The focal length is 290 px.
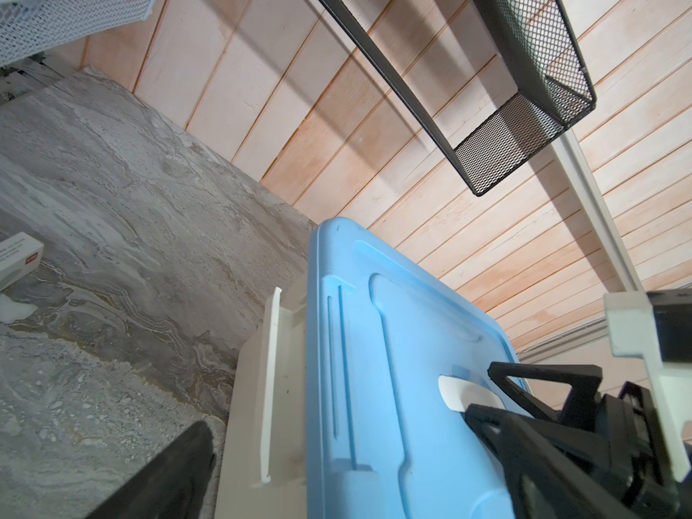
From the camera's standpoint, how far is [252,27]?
36.1cm

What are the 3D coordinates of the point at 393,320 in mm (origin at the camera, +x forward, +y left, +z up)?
(206, -34, -41)

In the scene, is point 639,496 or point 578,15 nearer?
point 639,496

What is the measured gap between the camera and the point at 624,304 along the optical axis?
0.160m

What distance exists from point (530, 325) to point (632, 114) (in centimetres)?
54.0

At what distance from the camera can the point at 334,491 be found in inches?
4.26

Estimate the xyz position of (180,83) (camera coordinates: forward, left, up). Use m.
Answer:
(0.396, 0.218, 0.217)

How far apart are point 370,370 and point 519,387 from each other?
0.570 feet

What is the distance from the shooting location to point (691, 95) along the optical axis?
0.428 metres

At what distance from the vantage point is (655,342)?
0.497ft

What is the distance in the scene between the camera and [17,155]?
0.268 meters

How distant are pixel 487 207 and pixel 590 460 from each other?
46.0 centimetres

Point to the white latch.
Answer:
(269, 382)

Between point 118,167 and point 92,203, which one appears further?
point 118,167

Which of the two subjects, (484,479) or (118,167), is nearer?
(484,479)

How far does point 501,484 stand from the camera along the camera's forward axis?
20.0cm

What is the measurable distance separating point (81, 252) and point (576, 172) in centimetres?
63.9

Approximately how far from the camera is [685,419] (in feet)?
0.471
